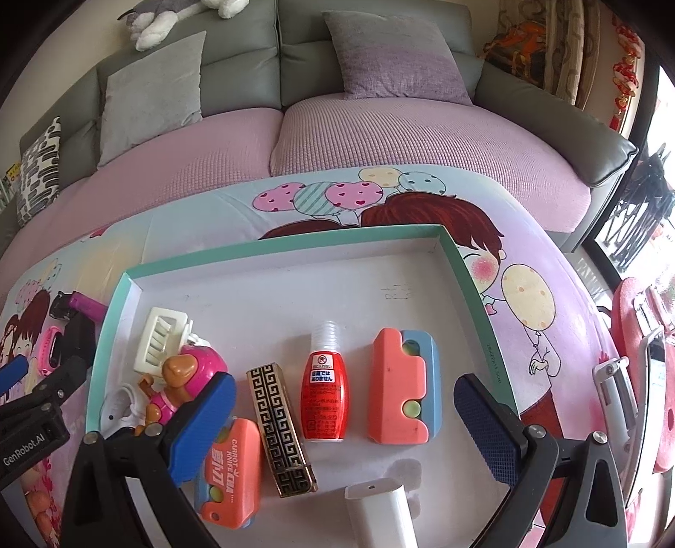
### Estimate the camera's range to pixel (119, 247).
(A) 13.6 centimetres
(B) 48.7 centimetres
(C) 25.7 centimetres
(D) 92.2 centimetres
C

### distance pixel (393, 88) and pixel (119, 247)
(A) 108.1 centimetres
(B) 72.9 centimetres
B

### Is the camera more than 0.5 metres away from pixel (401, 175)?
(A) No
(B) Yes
A

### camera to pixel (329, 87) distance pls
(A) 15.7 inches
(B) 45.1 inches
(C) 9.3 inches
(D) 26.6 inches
D

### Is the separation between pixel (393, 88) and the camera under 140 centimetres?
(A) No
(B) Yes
B

